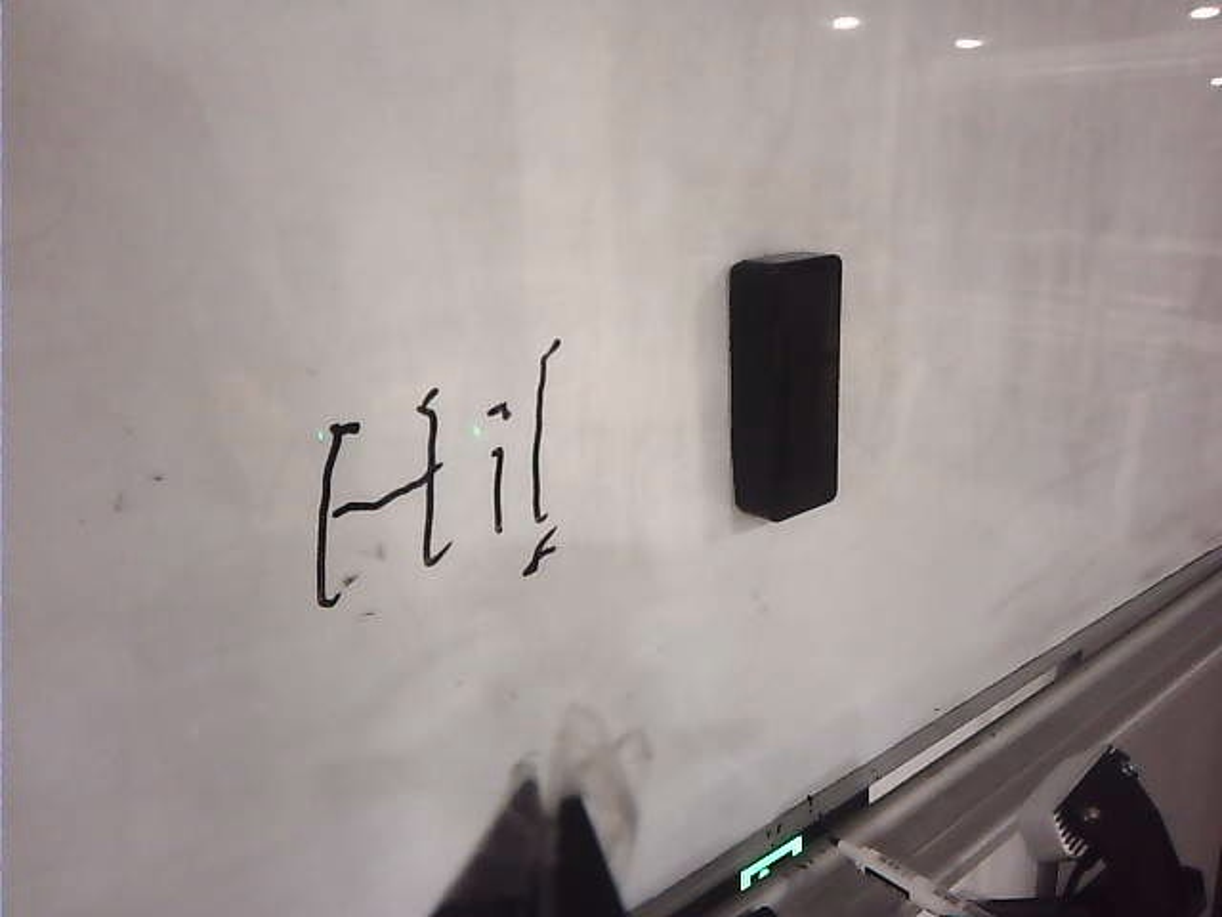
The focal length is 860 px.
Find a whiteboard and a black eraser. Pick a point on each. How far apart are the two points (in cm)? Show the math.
Whiteboard: at (231, 230), depth ≈ 26.8 cm
Black eraser: at (783, 383), depth ≈ 40.4 cm
Gap in the image plane ≈ 19.8 cm
Depth gap = 40.4 − 26.8 = 13.6 cm
Distance = √(gap in the image plane² + depth gap²) = √(19.8² + 13.6²) = 24.0 cm
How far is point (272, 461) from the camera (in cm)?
29.0
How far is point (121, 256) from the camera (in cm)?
25.2
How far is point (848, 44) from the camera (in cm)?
41.8
